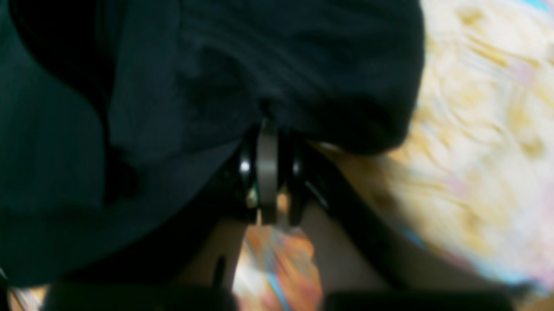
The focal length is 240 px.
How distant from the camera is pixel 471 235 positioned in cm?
9.3

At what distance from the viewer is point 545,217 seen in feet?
0.27

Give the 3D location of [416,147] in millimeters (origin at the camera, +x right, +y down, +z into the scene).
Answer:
(57, -3, 97)

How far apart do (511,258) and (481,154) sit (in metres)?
0.04

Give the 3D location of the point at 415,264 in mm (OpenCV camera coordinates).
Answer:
(29, 23, 50)

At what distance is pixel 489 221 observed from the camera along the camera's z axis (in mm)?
90

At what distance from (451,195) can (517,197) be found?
2.0 centimetres

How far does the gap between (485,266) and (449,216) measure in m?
0.02

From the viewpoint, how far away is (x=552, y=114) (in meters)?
0.08

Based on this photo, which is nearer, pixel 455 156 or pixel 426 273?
pixel 426 273

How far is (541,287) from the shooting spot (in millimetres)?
87

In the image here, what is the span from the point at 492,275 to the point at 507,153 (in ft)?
0.16

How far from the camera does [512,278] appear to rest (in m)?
0.09

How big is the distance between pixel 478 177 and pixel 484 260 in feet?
0.11

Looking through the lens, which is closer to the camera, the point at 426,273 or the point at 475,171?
the point at 426,273

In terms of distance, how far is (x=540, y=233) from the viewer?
0.08 meters

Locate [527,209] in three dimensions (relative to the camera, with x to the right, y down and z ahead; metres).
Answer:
(0.091, 0.020, 0.084)

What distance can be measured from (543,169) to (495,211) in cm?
2.0

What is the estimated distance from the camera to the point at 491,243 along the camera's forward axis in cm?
9.1

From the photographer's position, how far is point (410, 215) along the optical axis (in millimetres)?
101

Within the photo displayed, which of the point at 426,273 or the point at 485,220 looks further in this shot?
the point at 485,220
